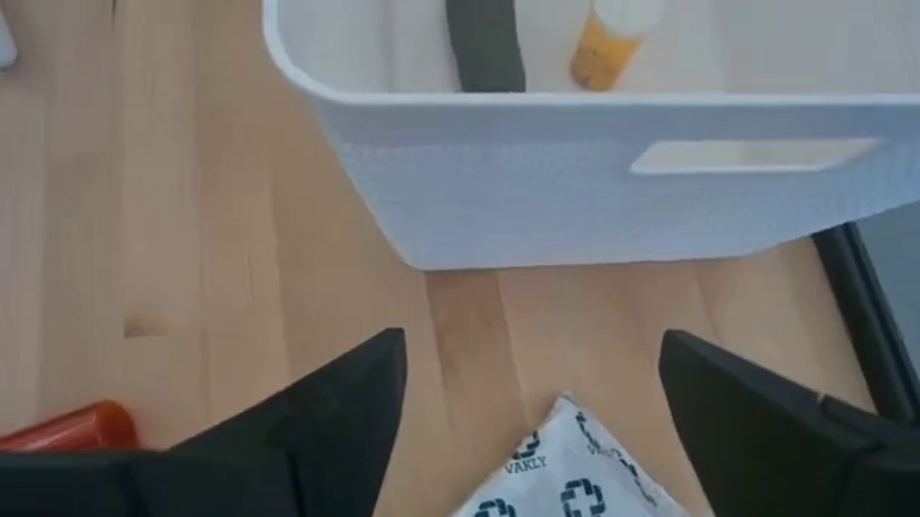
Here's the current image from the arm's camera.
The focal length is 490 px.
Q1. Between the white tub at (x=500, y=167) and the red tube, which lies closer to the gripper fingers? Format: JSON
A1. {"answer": "white tub"}

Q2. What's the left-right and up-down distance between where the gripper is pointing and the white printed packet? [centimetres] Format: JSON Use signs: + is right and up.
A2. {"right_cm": 4.0, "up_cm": -14.8}

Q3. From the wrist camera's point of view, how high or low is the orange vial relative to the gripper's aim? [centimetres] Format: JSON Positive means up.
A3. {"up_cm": 9.0}

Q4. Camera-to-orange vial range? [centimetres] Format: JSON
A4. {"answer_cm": 32.4}

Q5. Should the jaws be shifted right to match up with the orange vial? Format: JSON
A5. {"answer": true}

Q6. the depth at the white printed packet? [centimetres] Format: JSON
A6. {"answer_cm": 26.8}

